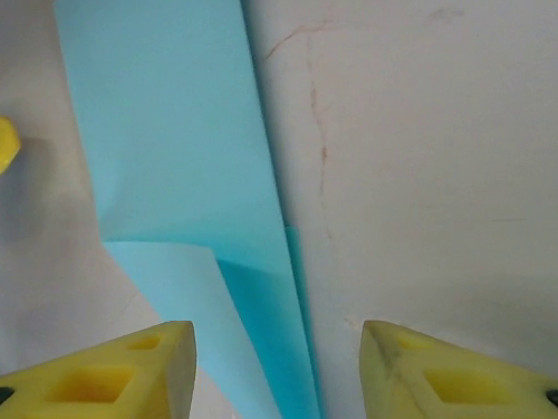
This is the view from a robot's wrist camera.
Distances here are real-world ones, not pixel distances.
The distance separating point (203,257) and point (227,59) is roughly 7 cm.
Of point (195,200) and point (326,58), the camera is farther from point (195,200).
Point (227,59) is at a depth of 14 cm.
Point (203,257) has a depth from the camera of 16 cm.
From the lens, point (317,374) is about 14 cm away.
